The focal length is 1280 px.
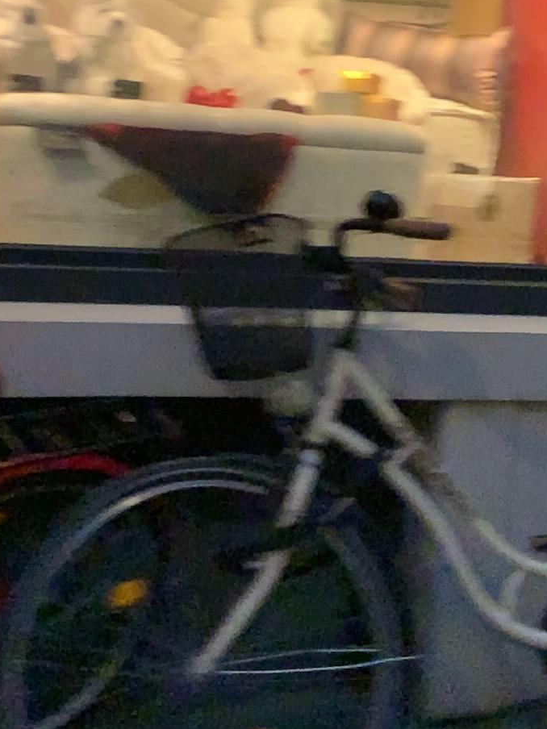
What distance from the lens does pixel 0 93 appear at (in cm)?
267

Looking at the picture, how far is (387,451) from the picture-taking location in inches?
95.8

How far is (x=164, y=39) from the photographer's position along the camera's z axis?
106 inches

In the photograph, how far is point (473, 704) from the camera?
2.80 meters

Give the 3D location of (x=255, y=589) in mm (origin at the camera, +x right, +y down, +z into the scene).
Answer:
(-34, 450, 2692)

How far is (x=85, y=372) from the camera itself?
2473 mm

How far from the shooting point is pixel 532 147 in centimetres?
294

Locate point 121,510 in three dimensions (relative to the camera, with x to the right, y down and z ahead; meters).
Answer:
(-0.30, 0.28, 2.62)

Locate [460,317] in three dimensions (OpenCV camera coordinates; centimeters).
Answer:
(39, -10, 266)

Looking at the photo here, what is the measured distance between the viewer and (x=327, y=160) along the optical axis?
9.46 ft

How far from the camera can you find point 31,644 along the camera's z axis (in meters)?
2.75

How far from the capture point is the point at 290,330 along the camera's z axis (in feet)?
7.84
